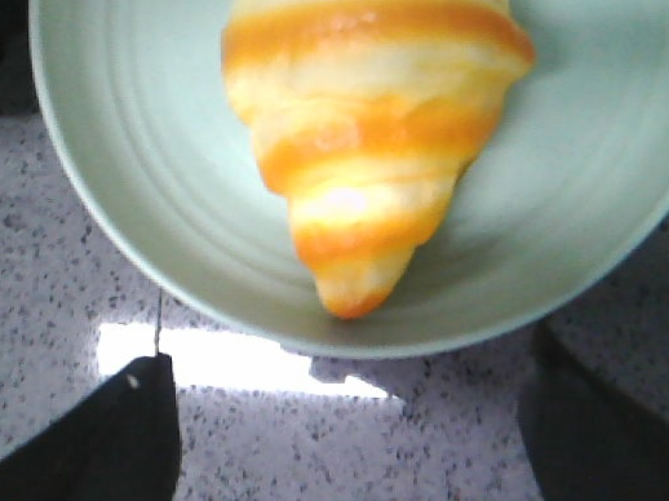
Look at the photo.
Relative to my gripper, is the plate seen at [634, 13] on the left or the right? Right
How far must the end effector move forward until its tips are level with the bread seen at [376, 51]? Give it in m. Around 0.054 m
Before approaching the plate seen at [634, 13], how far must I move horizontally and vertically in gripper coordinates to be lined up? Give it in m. 0.081 m right; 0.063 m up
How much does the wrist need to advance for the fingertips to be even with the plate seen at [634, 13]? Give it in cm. Around 9.3 cm
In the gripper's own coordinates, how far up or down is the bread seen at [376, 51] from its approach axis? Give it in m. 0.057 m up
